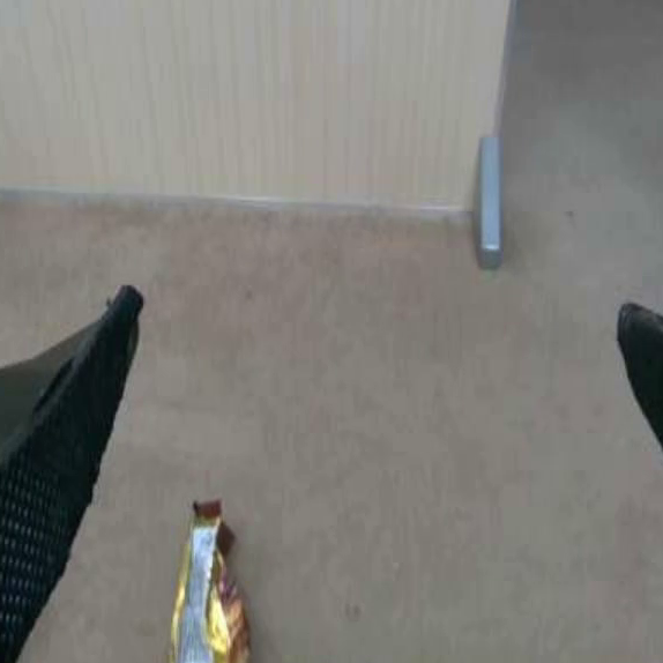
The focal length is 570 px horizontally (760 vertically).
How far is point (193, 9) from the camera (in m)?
0.878
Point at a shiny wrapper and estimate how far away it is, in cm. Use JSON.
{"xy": [208, 658], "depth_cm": 46.0}
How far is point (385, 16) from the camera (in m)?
0.874
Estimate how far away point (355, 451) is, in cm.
63.9
